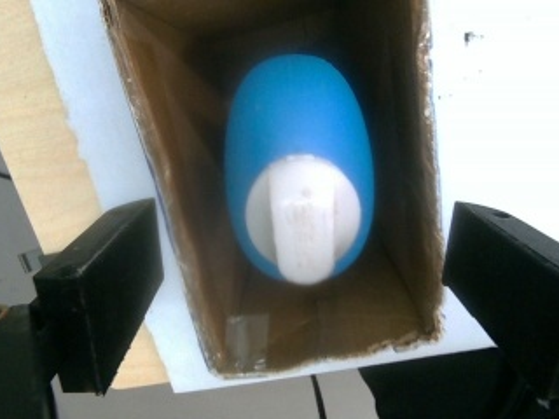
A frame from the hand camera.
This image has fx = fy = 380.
nearest pick (the cardboard box, the white cap) = the white cap
breadth of the blue bottle = 52 millimeters
required jaw opening for the white cap = 32 millimeters
